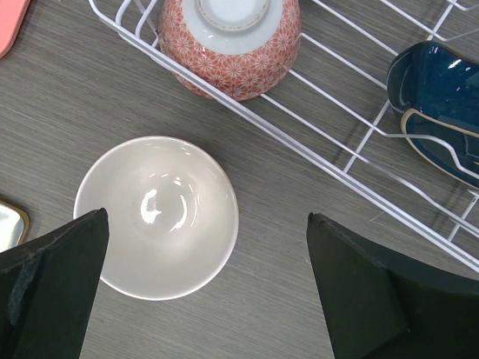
Between the blue dish seen at (438,89) and the image centre, which has the smaller pixel x-coordinate, the object or the centre?
the centre
If a crop mistakenly cut the part of the blue dish seen at (438,89) out of the photo, which half was removed, left or right?
right
